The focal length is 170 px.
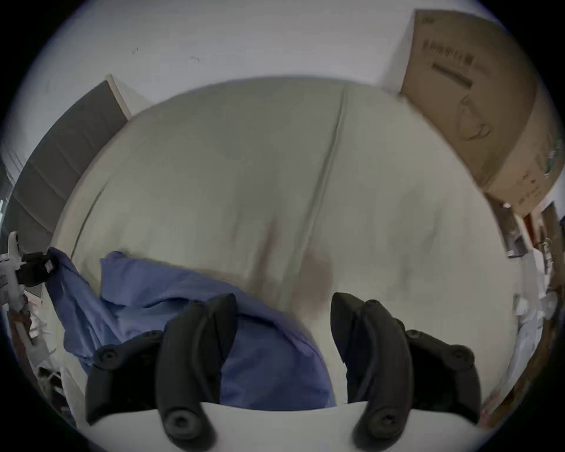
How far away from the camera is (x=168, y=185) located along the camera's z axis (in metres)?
0.201

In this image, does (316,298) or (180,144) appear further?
(180,144)

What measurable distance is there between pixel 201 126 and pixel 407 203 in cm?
38.1

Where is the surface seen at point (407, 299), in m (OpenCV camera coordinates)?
(0.111, 0.065, 0.113)

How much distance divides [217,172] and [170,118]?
1.211 ft

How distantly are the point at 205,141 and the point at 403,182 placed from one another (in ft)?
1.019

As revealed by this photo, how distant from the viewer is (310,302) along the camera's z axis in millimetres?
123

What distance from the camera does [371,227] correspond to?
0.489 feet

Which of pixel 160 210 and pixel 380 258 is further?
pixel 160 210

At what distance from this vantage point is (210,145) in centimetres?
23.6

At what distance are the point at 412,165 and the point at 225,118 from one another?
1.139 ft

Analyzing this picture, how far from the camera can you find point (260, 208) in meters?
0.168

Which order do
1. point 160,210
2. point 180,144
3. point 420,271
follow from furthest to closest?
point 180,144, point 160,210, point 420,271

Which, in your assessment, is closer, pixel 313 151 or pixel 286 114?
pixel 313 151

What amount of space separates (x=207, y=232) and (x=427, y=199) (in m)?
0.269

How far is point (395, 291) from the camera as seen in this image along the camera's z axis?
11.8cm

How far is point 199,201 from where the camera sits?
0.593 feet

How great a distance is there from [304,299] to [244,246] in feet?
0.232

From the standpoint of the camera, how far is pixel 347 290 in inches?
4.88

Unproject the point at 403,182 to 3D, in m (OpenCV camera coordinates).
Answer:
(0.157, -0.058, 0.176)

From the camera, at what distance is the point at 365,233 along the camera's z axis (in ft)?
0.481

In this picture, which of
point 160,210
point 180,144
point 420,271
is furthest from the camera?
point 180,144

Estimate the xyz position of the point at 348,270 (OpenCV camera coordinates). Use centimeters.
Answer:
(5.7, 3.8, 13.2)
